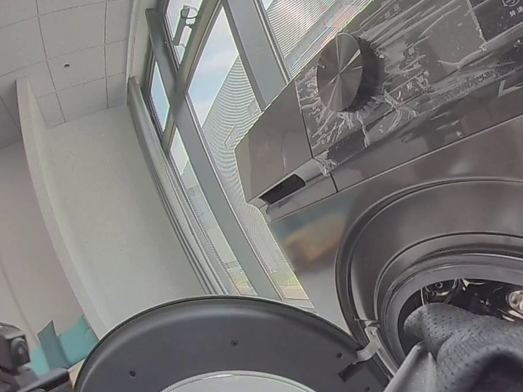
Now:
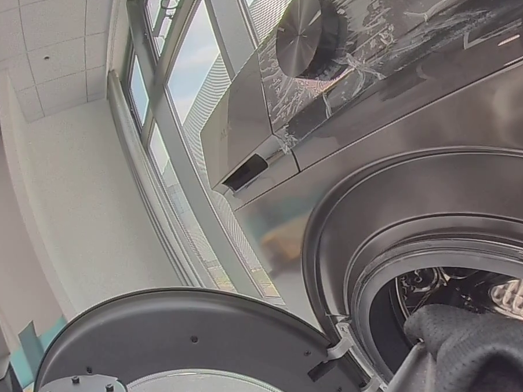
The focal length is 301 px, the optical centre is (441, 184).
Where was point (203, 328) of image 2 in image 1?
[243, 332]
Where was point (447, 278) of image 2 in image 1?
[466, 284]
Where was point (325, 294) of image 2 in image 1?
[355, 301]
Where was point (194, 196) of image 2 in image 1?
[214, 198]
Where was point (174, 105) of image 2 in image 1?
[194, 110]
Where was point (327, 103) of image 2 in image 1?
[366, 135]
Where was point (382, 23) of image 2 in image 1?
[418, 68]
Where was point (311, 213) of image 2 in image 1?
[345, 229]
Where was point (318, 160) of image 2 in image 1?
[355, 182]
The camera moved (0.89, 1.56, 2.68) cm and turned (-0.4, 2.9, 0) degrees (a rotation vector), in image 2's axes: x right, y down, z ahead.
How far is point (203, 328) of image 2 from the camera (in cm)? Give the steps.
In image 1: (243, 332)
Lens distortion: too large to triangulate
Depth ≈ 23.9 cm
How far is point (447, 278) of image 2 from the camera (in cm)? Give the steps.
In image 1: (466, 284)
Lens distortion: small
Without the rotation = (466, 284) rotated by (0.4, -2.9, 0) degrees = (451, 281)
Disparity in x = 451 - 447 = 4 px, too small to triangulate
Depth ≈ 63.2 cm
